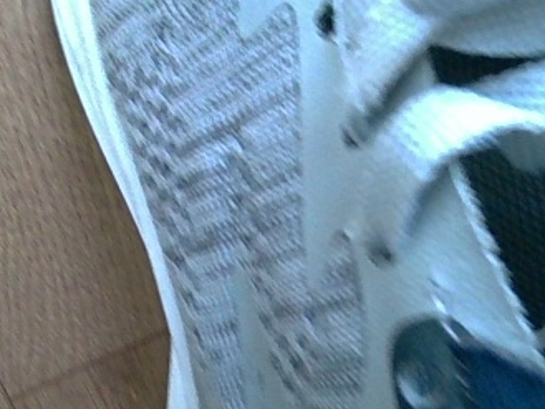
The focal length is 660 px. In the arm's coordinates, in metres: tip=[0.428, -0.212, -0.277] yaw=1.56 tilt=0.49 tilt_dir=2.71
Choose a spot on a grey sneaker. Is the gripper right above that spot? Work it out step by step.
Grey sneaker: at (216, 199)
Where the gripper would land: (256, 362)
Gap right in the image ≈ -0.007 m
Gap up in the image ≈ 0.025 m
Image right, in the arm's axes = (cos(yaw), sin(yaw)) = (cos(1.56), sin(1.56)) = (0.011, 1.000)
Image up, in the arm's axes = (-sin(yaw), cos(yaw)) = (-1.000, 0.011)
Move = gap right × image right + gap up × image up = -0.007 × (0.011, 1.000) + 0.025 × (-1.000, 0.011) = (-0.025, -0.007) m
New position = tip + move = (0.428, -0.212) + (-0.025, -0.007) = (0.403, -0.219) m
Length of the move = √((-0.025)² + (-0.007)²) = 0.026 m
Lined up (within 0.02 m)? 0.026 ≥ 0.02, so no
